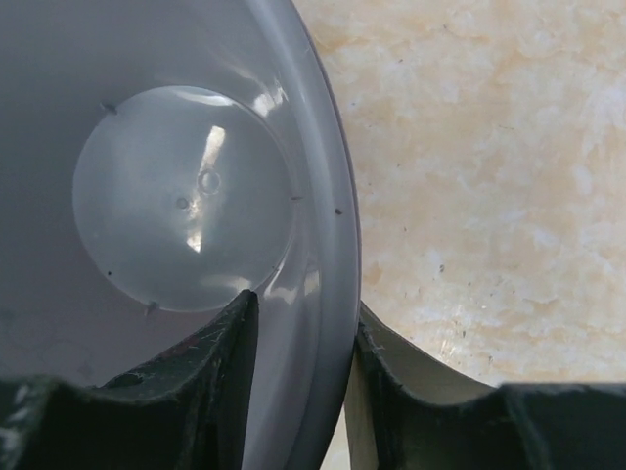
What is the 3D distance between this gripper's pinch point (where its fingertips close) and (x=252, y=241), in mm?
85

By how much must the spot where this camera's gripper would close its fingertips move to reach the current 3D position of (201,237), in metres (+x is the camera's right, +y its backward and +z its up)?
(-0.055, -0.077, 0.020)

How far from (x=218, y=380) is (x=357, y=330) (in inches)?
1.53

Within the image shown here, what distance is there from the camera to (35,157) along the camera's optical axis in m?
0.207

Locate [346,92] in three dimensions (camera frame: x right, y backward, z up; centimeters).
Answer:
(2.9, -36.8, 12.3)

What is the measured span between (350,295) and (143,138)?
168 mm

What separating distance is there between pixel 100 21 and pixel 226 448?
0.590 ft

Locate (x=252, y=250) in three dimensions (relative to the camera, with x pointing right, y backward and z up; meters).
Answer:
(-0.032, -0.228, -0.008)

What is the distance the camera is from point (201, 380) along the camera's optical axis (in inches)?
2.87

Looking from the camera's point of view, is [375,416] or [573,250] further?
[573,250]

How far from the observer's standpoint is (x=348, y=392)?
4.89 inches

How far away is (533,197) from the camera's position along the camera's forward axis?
349 millimetres

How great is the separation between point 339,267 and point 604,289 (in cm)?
32.9

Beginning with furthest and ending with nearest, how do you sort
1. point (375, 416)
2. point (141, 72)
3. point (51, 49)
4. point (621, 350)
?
point (621, 350), point (141, 72), point (51, 49), point (375, 416)

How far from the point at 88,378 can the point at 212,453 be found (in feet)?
0.479

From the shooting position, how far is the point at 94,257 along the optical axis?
224 millimetres

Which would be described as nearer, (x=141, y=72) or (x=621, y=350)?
(x=141, y=72)

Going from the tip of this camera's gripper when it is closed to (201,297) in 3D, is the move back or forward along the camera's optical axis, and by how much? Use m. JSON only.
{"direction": "forward", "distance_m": 0.079}

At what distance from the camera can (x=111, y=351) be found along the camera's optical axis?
0.671 feet

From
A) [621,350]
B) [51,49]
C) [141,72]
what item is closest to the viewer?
[51,49]

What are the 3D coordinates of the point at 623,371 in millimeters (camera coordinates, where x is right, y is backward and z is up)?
(248, -336, -109)

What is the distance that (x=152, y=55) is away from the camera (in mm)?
198

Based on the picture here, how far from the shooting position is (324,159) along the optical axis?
0.344 ft

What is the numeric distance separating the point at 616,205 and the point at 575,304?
0.087 metres

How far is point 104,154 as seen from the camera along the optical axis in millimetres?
226

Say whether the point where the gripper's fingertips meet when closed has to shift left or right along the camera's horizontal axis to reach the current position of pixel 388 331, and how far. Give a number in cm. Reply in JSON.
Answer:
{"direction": "right", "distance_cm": 2.4}

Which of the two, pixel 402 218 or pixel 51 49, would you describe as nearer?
pixel 51 49
